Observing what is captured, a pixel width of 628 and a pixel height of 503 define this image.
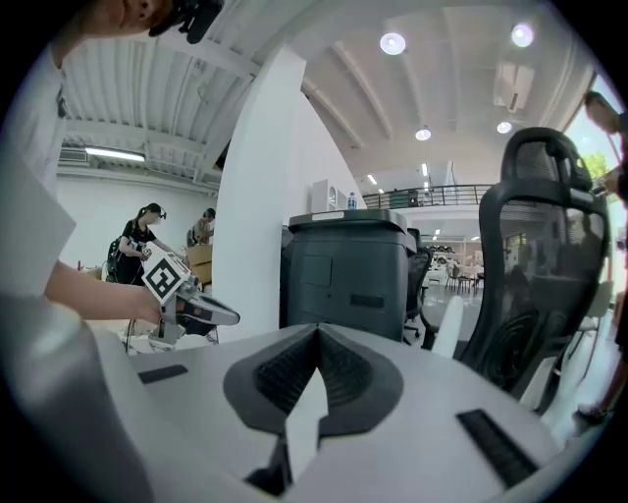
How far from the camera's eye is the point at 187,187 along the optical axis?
257.1 cm

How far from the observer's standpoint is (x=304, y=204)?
77.05 inches

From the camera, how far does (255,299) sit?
0.564 metres

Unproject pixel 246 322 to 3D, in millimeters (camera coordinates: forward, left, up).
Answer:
(535, 282, -287)

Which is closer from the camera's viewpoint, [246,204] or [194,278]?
[194,278]

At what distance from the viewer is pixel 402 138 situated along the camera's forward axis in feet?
13.234

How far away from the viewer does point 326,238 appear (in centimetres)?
59.4

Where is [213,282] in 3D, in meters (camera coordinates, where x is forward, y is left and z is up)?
(0.590, 0.470, -0.139)

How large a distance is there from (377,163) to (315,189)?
4.259m

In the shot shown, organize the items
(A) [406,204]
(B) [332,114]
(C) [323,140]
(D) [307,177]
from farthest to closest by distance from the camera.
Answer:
(A) [406,204]
(B) [332,114]
(C) [323,140]
(D) [307,177]

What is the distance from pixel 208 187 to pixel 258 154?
3.390 meters

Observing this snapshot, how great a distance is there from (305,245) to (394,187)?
5.713 metres

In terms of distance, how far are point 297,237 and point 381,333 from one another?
528 mm

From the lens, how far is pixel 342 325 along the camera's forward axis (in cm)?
53.6

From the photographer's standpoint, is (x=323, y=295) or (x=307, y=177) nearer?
(x=323, y=295)

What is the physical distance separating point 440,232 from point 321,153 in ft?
16.829

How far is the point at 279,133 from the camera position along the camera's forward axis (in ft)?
1.918

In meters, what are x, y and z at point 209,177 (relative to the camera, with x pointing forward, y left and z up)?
(2.563, 2.279, 1.591)

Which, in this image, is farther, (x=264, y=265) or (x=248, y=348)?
(x=264, y=265)

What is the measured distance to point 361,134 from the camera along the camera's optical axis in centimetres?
447.0

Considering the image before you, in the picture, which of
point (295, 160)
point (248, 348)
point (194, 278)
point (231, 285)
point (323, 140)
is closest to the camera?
point (248, 348)

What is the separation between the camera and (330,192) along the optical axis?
77.68 inches

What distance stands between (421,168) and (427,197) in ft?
3.601
